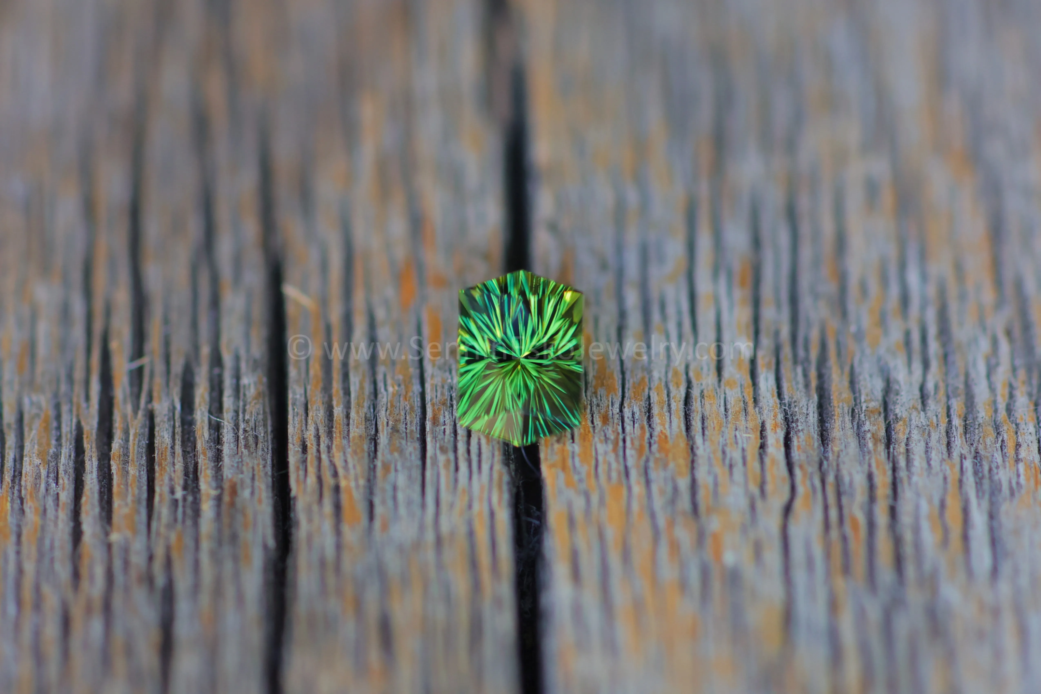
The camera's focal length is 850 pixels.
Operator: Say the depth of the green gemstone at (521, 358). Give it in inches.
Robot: 2 in.
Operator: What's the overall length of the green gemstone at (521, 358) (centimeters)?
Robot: 1 cm.
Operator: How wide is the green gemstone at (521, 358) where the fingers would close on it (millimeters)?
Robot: 7 mm.
